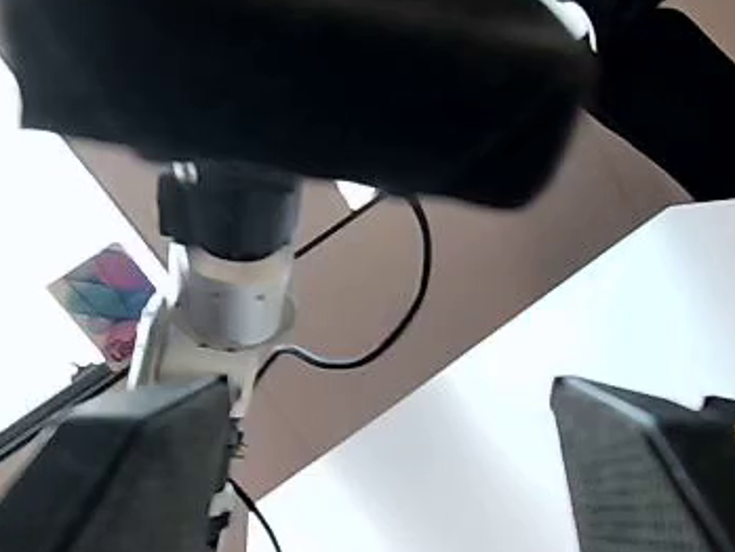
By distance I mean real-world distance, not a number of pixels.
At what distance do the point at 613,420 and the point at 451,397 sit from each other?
2.180 feet

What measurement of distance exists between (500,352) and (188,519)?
0.71 m

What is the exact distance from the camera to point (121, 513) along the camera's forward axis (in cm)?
6.4

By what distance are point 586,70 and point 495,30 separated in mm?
17

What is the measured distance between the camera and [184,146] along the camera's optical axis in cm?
12.0

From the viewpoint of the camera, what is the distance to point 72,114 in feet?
0.38

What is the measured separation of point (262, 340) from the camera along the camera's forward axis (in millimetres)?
305

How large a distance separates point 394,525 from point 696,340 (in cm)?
30.0

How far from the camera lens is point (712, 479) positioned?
63 millimetres

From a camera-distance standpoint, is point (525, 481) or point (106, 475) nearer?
point (106, 475)

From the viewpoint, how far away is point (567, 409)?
98 millimetres

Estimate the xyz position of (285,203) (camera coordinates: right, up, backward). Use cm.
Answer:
(-3.1, 2.7, -24.9)

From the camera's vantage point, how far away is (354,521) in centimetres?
58.8

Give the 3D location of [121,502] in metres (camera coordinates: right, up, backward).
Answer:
(-0.026, -0.024, -0.064)

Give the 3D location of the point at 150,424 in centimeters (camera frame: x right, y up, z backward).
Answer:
(-2.5, -1.7, -7.3)

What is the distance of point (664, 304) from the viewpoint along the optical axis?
627 millimetres

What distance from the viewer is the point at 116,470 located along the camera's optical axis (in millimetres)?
65

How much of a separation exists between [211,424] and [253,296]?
0.19 metres
